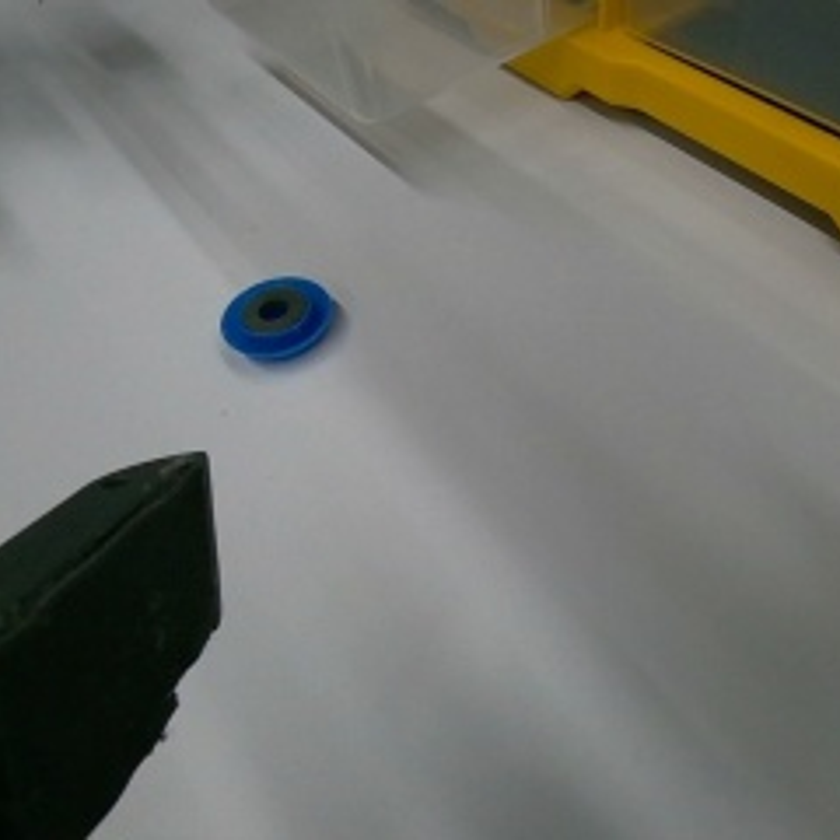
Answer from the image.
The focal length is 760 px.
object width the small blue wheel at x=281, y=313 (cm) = 2.9
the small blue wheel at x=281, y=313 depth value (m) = 0.206
